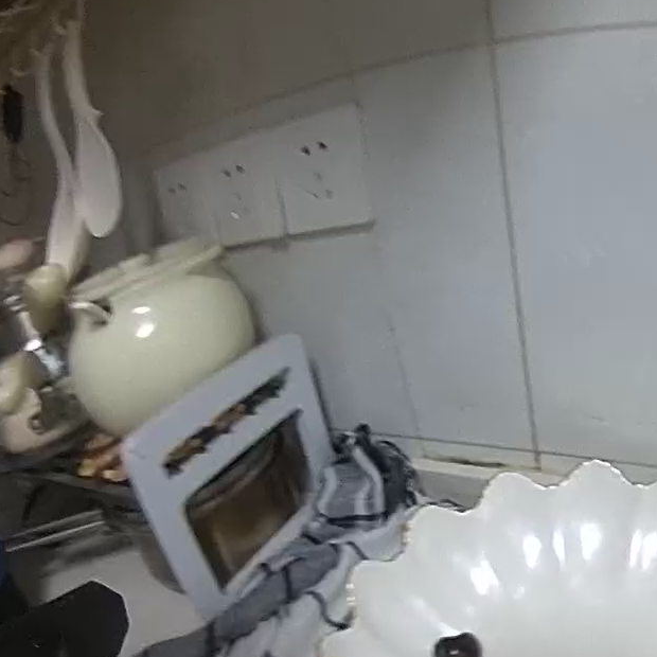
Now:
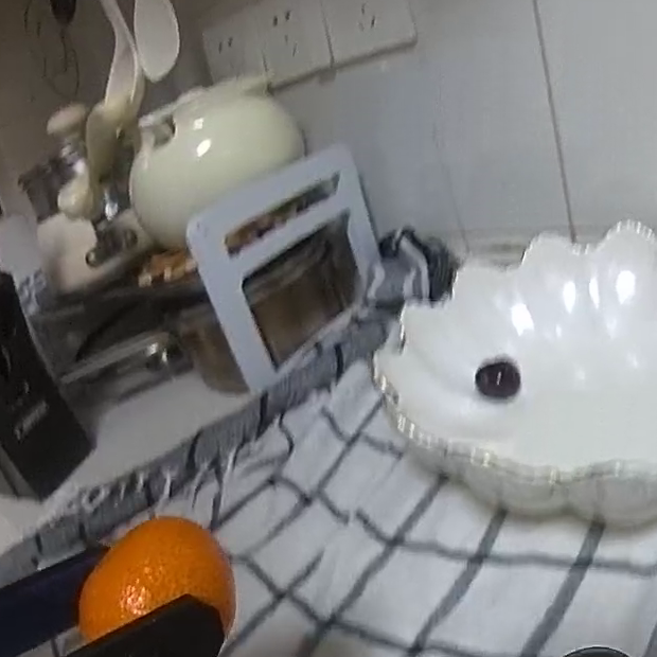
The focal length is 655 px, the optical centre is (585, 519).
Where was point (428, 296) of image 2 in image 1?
[382, 515]
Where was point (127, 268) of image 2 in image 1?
[71, 439]
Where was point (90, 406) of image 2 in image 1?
[37, 567]
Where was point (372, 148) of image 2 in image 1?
[326, 334]
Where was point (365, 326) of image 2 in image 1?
[315, 545]
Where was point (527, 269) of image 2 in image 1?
[488, 516]
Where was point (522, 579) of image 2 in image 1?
out of view
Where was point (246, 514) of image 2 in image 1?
out of view
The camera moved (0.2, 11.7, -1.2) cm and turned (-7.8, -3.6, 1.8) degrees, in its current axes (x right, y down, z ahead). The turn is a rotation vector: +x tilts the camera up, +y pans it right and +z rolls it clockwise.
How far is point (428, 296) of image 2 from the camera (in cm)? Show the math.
Match in image 1: (382, 515)
Lens distortion: too large to triangulate
Depth ≈ 51.4 cm
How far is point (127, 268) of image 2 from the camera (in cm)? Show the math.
Match in image 1: (71, 439)
Lens distortion: too large to triangulate
Depth ≈ 46.7 cm
